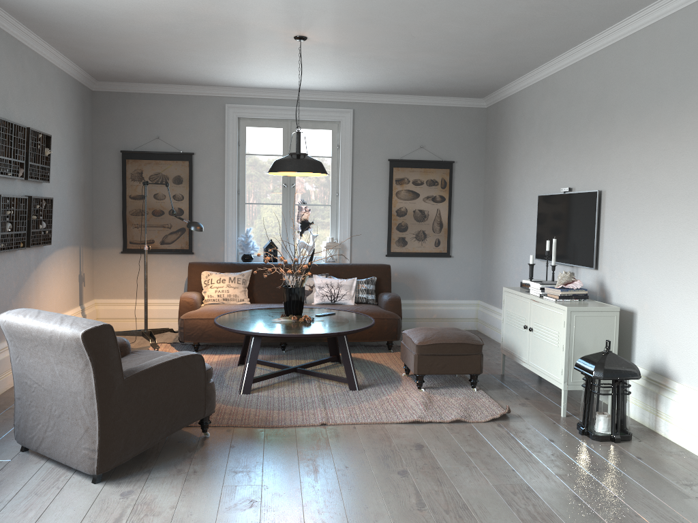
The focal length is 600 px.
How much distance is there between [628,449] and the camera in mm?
3556

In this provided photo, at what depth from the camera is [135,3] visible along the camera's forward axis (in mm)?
4063

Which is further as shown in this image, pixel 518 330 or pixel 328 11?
pixel 518 330

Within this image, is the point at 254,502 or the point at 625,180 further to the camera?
the point at 625,180

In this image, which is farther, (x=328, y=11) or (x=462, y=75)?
(x=462, y=75)

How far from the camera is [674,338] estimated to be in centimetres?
375

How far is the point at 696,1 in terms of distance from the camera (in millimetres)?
3589

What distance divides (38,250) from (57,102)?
143cm

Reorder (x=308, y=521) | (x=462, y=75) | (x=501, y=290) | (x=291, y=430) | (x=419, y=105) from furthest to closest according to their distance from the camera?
1. (x=419, y=105)
2. (x=501, y=290)
3. (x=462, y=75)
4. (x=291, y=430)
5. (x=308, y=521)

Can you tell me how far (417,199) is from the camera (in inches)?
279

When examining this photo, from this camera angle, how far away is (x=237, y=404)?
4210mm

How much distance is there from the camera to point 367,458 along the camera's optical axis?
11.0 ft

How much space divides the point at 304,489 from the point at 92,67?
4.78 meters

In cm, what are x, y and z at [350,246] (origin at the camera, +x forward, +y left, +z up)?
(702, -1, 13)

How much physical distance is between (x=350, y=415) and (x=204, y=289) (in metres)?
2.69

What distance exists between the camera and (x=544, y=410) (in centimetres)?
425

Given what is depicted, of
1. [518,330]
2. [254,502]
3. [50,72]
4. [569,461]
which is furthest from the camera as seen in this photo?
[50,72]

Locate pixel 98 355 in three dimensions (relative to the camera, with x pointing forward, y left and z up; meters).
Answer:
(2.90, 1.20, -0.47)

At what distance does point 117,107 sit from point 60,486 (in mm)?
4769

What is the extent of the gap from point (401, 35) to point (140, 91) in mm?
3346

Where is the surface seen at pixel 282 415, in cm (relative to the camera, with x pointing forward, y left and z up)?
(400, 44, -105)

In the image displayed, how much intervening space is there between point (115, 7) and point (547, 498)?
4050 mm

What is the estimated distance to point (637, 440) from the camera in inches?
145
